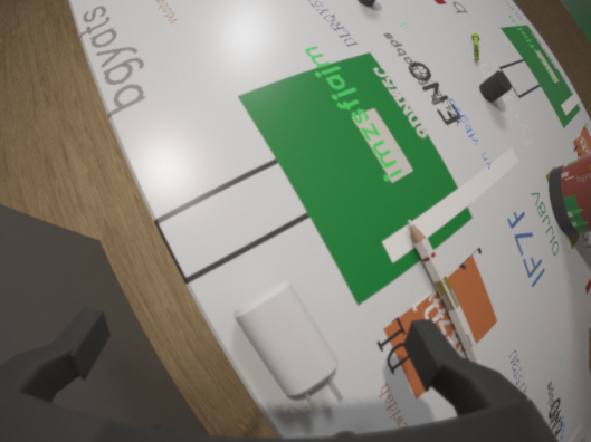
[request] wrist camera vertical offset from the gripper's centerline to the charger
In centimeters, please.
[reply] down: 1.7
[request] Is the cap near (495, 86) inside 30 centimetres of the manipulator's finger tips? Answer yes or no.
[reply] Yes.
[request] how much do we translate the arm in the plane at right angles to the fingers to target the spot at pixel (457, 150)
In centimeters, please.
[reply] right: 13.2 and up: 5.5
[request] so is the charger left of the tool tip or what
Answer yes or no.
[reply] No.
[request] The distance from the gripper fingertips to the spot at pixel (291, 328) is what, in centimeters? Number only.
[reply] 2.6
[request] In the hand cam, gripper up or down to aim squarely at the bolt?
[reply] up
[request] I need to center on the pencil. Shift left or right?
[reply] right
